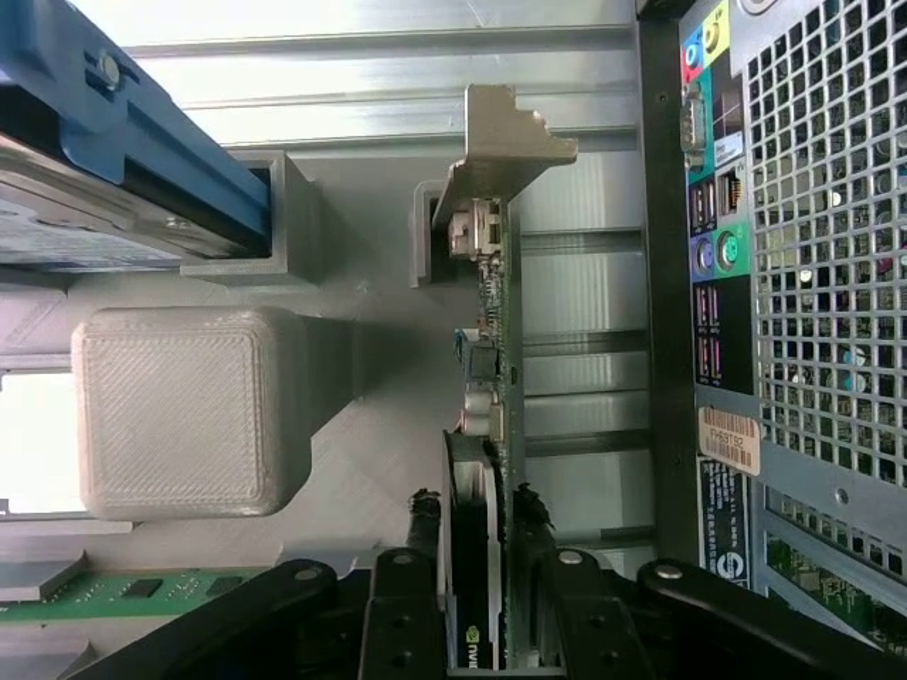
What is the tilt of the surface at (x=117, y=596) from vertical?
~8°
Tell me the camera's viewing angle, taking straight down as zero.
~4°
